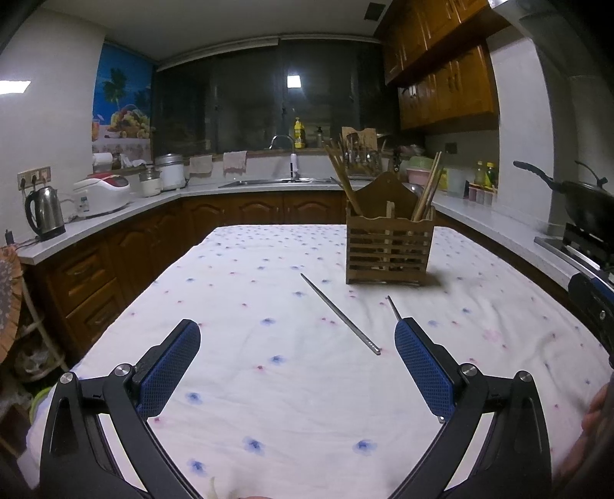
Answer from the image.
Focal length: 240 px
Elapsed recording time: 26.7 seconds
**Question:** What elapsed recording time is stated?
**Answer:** The stated elapsed recording time is 26.7 seconds.

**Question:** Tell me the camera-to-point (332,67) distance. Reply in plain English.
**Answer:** I'd say 1668 mm.

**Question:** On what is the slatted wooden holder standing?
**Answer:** On the cloth-covered table

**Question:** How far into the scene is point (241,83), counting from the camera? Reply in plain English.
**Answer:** 1768 mm.

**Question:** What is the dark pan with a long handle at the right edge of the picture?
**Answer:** It is a black wok.

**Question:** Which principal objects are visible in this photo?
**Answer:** Table, wooden holder, chopsticks, kettle, rice cooker, sink, wok, cabinets

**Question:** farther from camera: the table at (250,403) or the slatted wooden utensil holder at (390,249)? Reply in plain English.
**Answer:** The slatted wooden utensil holder.

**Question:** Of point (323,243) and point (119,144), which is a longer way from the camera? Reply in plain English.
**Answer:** My answer is point (119,144).

